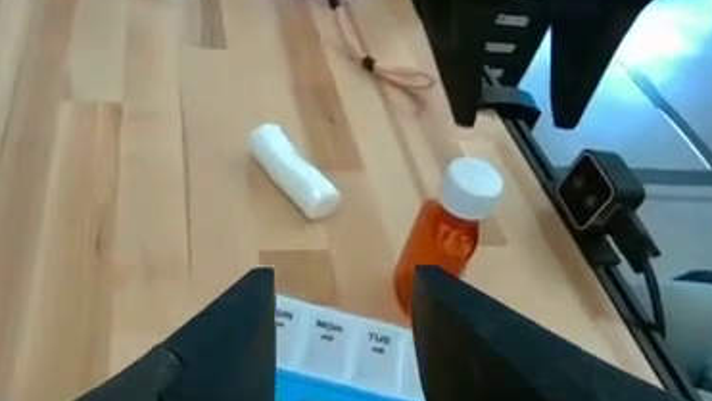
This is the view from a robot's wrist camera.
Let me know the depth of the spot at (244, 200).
16.9 in
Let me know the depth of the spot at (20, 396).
11.7 in
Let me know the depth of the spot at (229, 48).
21.9 in
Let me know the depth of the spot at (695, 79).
112.0 in
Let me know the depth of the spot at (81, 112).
17.8 in
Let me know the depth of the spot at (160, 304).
14.0 in
